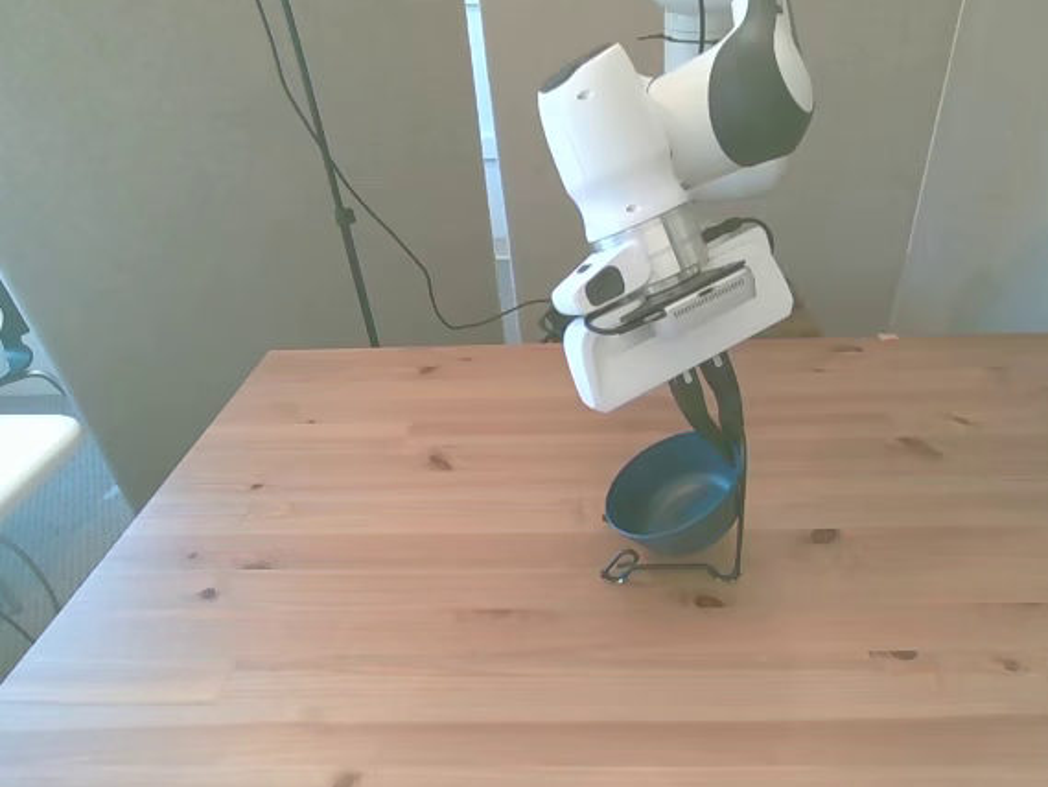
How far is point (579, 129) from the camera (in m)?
0.527
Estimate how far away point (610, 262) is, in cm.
54.6
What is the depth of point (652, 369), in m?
0.583
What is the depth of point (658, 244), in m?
0.545
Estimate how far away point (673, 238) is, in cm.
54.7
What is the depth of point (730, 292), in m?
0.597
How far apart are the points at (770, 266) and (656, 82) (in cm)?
17.9
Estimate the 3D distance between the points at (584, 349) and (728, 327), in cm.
12.8
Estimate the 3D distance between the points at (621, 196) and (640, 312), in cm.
9.1
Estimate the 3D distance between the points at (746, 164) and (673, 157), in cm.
5.9
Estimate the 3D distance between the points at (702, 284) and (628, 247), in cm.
8.0
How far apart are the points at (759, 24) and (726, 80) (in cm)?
5.4
